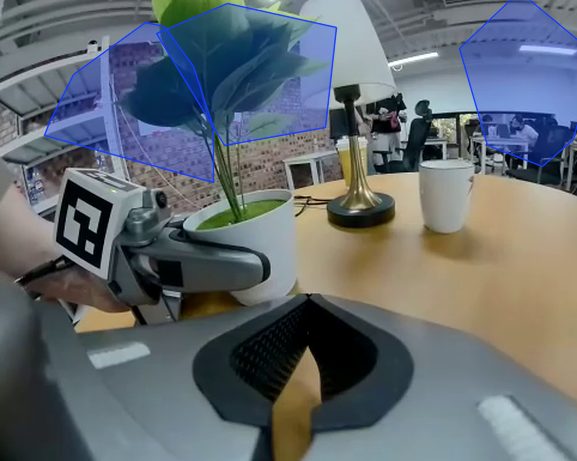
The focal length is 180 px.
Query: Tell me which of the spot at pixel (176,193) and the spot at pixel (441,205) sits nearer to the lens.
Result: spot at pixel (441,205)
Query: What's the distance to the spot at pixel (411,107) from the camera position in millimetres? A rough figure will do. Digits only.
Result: 3423
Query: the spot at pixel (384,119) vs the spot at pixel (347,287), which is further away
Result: spot at pixel (384,119)
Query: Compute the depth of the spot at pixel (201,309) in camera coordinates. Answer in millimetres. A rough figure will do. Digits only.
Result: 199
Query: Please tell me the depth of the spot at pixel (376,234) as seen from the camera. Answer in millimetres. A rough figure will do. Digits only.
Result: 258
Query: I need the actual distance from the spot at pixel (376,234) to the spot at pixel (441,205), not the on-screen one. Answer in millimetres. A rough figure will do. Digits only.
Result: 101
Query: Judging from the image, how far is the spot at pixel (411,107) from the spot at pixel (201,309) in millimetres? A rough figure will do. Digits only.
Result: 5526
